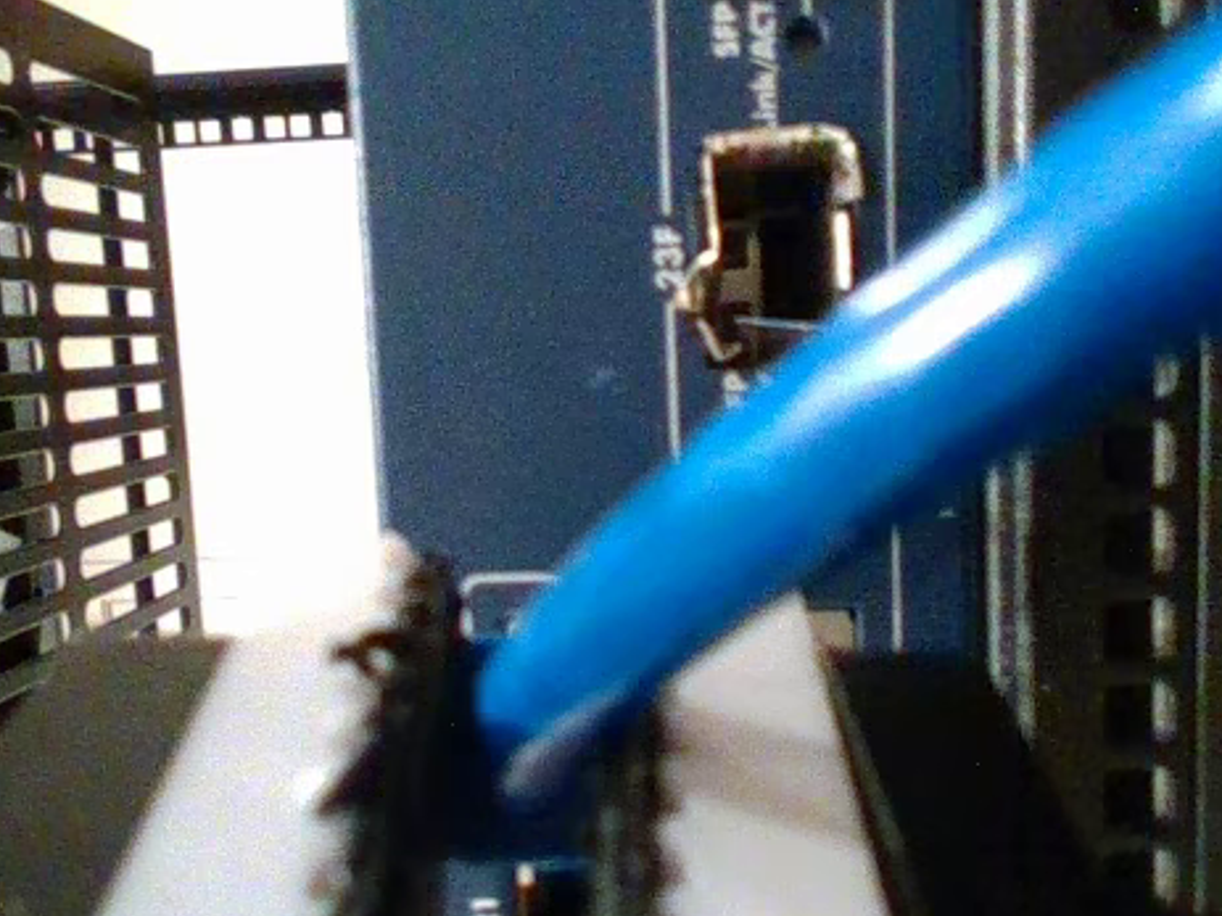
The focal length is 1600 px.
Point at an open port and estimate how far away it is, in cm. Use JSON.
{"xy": [771, 217], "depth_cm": 12.0}
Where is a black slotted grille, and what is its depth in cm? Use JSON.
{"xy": [3, 378], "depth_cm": 40.7}
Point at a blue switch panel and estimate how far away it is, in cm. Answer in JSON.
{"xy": [531, 299], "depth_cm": 12.2}
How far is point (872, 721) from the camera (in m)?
0.09
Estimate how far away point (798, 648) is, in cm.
9.3
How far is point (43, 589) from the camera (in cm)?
43.3
